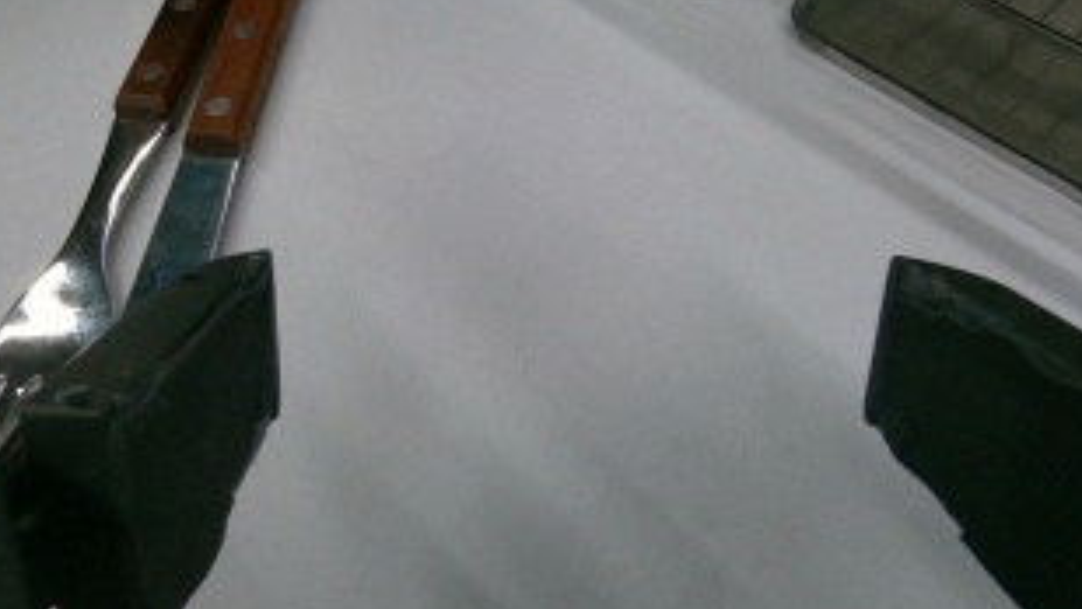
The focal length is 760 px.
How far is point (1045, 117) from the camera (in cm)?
17.1
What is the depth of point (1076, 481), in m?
0.064
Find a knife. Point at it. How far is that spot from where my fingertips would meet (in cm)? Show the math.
Where the fingertips would meet: pixel (557, 278), depth ≈ 11.2 cm
Knife: pixel (264, 5), depth ≈ 19.4 cm
Forward = object depth - fingertip depth = 19.4 - 11.2 = 8.2 cm
Right of the fingertips ≈ -6.8 cm
Down from the fingertips ≈ -6.5 cm
Distance = sqrt(forward^2 + right^2 + down^2) = sqrt(8.2^2 + (-6.8)^2 + (-6.5)^2) = 12.5 cm
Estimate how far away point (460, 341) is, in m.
0.148
